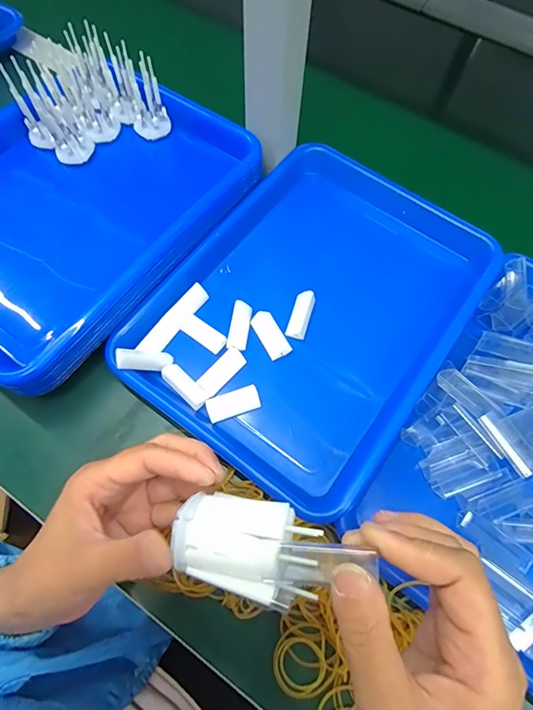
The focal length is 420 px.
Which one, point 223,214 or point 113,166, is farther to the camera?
point 113,166

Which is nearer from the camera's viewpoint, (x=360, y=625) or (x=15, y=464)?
(x=360, y=625)

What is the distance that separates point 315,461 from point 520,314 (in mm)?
239

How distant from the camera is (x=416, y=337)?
0.407 m

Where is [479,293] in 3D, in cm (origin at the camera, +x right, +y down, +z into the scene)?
(20.1, -5.8, 39.3)

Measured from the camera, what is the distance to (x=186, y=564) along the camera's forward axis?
20.5 centimetres

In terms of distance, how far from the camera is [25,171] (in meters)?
0.451

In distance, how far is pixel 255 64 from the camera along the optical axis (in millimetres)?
368

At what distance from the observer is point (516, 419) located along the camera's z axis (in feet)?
1.152

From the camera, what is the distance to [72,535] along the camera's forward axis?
0.739 feet

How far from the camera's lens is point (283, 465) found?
1.151 ft

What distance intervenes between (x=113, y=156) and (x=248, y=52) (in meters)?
0.212

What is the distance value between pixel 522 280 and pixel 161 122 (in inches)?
15.93

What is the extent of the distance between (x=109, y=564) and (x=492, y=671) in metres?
0.172

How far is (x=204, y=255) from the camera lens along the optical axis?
1.338 feet

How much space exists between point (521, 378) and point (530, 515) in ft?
0.384

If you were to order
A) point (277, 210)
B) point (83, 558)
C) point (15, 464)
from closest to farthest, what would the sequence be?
1. point (83, 558)
2. point (15, 464)
3. point (277, 210)

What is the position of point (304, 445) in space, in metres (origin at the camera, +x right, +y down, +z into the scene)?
(0.033, 0.078, 0.356)

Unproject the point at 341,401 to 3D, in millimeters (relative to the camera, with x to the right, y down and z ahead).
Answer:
(68, 42, 375)

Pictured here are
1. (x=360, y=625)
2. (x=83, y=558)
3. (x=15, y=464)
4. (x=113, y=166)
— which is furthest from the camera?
(x=113, y=166)

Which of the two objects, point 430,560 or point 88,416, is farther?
point 88,416

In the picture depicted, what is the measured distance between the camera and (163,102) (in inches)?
17.52

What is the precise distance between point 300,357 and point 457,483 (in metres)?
0.170
